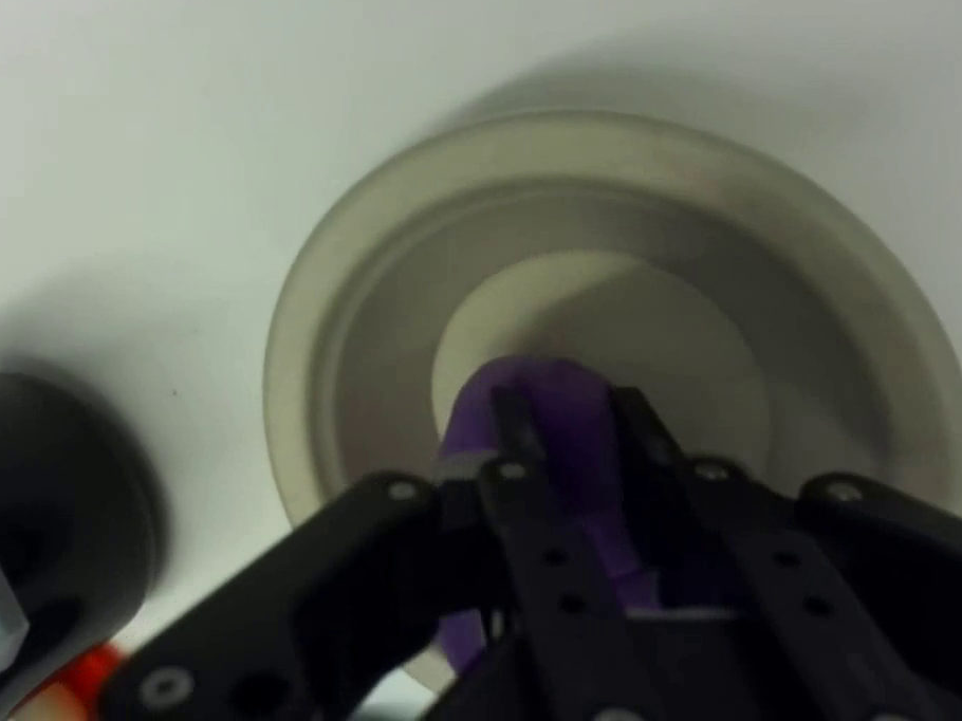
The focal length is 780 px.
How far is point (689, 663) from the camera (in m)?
0.09
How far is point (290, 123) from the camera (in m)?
0.22
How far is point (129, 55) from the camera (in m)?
0.23
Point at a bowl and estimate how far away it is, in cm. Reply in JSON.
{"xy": [598, 238], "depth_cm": 18.3}
